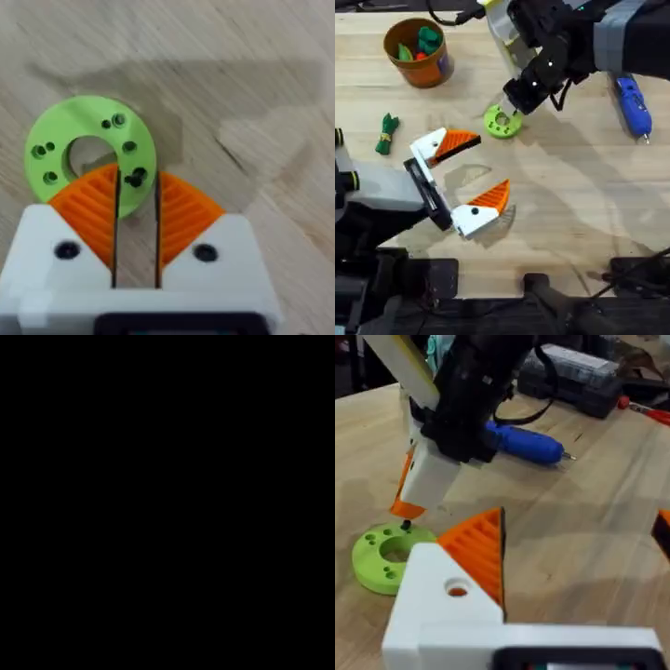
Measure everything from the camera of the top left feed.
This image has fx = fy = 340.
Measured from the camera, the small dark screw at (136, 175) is 23.0 centimeters away.
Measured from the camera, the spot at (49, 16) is 22.8 centimeters away.
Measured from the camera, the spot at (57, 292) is 11.0 centimeters away.
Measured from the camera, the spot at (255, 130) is 25.5 centimeters away.
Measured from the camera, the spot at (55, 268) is 12.2 centimeters away.
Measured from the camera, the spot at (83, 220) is 15.6 centimeters away.
